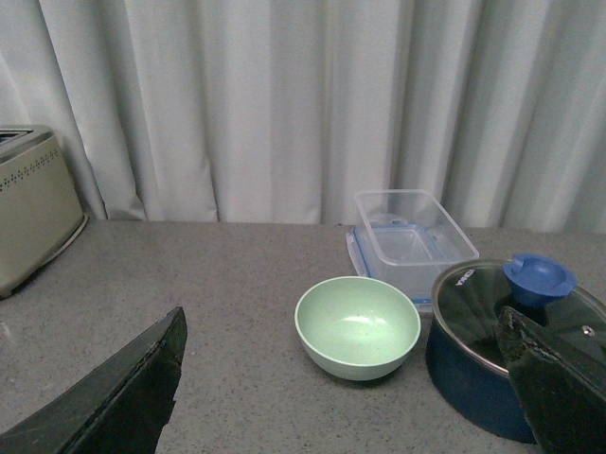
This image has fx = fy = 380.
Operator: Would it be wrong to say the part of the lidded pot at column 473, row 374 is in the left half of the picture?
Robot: yes
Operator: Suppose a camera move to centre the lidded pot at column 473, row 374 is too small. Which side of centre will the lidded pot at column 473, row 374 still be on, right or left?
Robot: right
